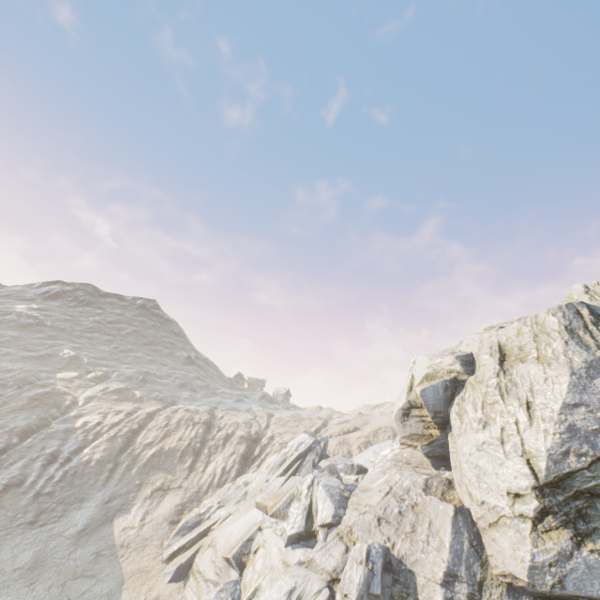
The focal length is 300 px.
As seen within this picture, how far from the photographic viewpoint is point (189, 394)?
6506 centimetres

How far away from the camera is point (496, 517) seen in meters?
15.8

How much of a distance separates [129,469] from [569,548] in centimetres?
3959

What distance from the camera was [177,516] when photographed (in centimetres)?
3003

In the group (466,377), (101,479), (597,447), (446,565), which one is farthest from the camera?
(101,479)

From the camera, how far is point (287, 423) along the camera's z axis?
54.7 metres

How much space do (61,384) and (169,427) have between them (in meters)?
21.6

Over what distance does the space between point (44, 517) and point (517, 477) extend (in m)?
37.4

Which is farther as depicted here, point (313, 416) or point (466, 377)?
point (313, 416)

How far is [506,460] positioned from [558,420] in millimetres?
3364

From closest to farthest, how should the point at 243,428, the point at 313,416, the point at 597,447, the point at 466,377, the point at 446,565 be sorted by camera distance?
the point at 597,447
the point at 446,565
the point at 466,377
the point at 243,428
the point at 313,416

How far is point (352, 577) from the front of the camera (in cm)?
1662

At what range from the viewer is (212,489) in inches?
1353

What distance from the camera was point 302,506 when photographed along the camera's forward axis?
23406 mm

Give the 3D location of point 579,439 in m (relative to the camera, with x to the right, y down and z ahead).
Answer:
(13.06, 6.50, 14.00)

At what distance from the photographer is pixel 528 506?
1408cm

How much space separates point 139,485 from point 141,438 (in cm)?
880

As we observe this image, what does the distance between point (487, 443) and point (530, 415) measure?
3.06m

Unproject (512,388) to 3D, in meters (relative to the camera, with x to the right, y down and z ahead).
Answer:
(12.60, 5.26, 17.80)

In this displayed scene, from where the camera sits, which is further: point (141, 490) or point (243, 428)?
point (243, 428)

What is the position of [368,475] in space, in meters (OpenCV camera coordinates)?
(5.72, 14.60, 24.92)

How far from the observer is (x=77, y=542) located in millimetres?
25281

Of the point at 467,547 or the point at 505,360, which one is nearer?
the point at 467,547
